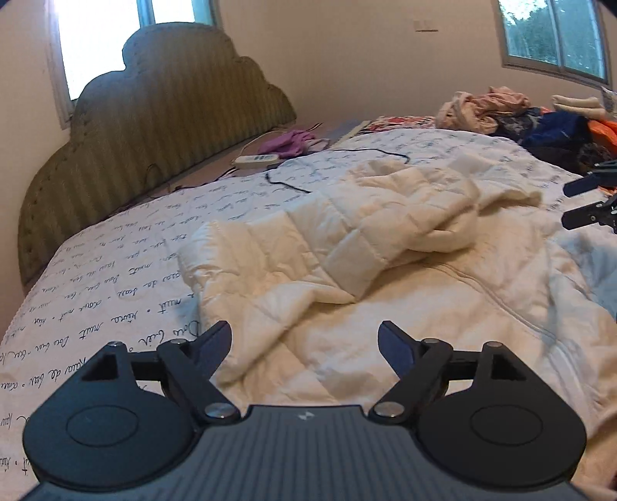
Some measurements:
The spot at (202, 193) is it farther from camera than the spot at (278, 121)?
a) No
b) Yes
a
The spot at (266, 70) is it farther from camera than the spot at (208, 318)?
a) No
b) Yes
b
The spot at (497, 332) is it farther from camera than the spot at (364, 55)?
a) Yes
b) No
b
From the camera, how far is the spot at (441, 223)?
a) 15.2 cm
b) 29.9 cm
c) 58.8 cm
b
